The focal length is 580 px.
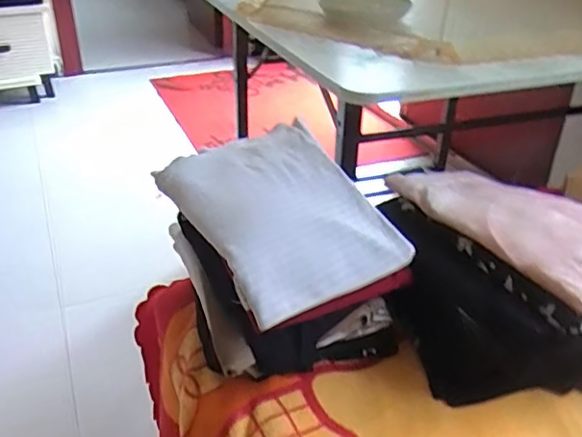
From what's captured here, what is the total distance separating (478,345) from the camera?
0.602 metres

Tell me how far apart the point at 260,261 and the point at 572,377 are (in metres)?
0.352

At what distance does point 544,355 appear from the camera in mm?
567

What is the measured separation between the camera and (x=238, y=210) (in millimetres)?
601

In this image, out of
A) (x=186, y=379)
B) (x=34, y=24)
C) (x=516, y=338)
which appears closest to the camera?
(x=516, y=338)

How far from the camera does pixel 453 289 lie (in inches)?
25.09

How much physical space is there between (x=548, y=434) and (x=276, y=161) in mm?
405

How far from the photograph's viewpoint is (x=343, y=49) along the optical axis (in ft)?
3.292

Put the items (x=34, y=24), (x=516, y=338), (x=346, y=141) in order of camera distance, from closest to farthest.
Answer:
(x=516, y=338) < (x=346, y=141) < (x=34, y=24)

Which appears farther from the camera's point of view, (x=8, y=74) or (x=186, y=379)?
(x=8, y=74)

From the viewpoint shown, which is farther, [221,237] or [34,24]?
[34,24]

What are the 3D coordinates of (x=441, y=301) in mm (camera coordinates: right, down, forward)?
(169, 94, 657)

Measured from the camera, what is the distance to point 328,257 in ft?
1.948

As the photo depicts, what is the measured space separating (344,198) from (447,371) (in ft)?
0.703

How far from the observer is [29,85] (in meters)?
2.613

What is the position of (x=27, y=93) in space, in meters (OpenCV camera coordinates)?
(-1.203, -0.569, 2.638)

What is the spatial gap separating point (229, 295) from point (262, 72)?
218.1 centimetres

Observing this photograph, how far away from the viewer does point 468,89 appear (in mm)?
777

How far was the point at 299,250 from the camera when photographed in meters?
0.588

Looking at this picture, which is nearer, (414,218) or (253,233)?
(253,233)

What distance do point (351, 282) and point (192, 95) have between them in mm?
2242

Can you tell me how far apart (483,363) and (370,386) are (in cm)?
12.0

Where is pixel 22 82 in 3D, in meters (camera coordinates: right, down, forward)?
(-1.212, -0.615, 2.610)
